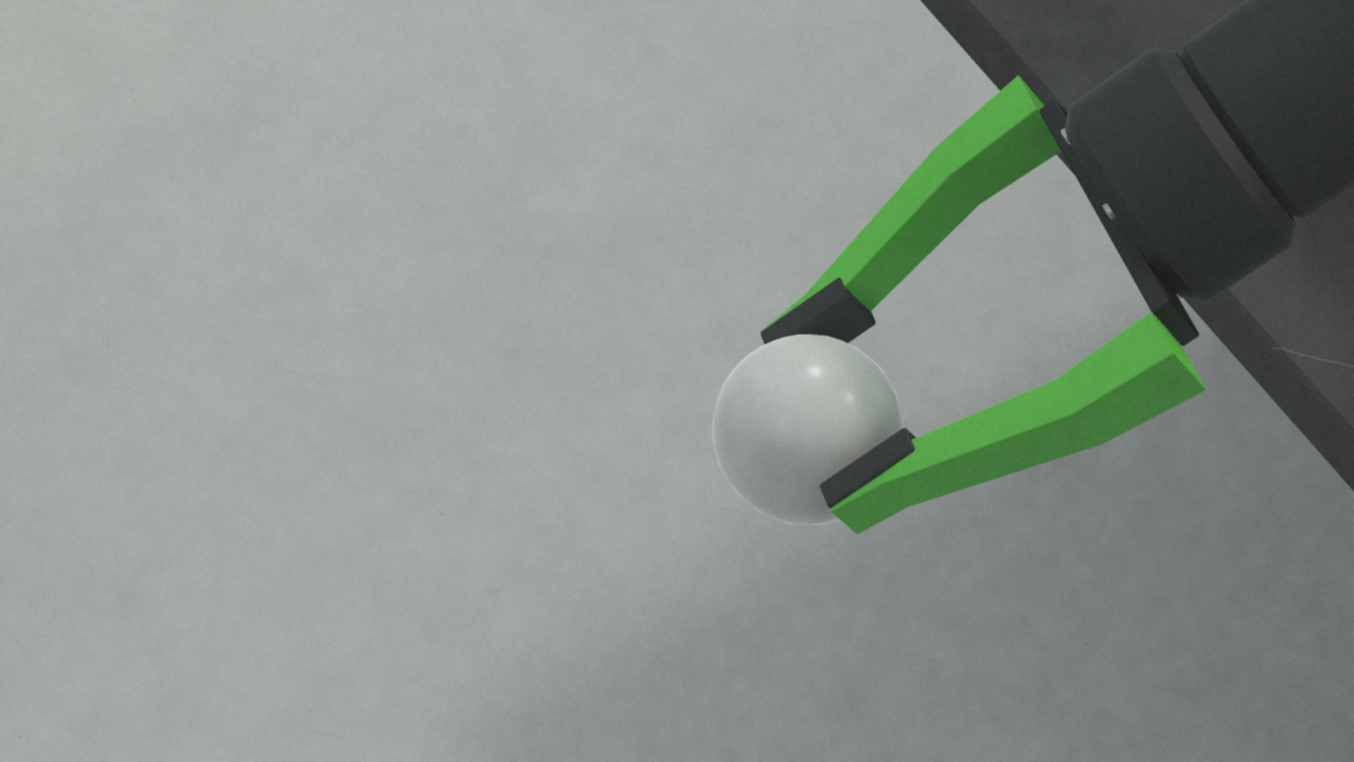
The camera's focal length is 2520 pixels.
camera to the ball located at <800, 423> distance pls
Answer: 0.72 metres
Report the depth value at the point at <1202, 413>.
Answer: 1.66 metres
Would the point at <254, 236> be farther from the viewpoint than the point at <875, 479>?
Answer: Yes
What's the depth to the point at <1104, 259>?
Answer: 1.73 metres
Tell me the distance from the viewpoint to the point at <292, 230>.
Answer: 1.76 metres
Compute the depth of the point at <1012, 536> in camera coordinates.
Answer: 1.62 metres
Give me the range from the camera to the point at <853, 394>.
Answer: 0.72 metres
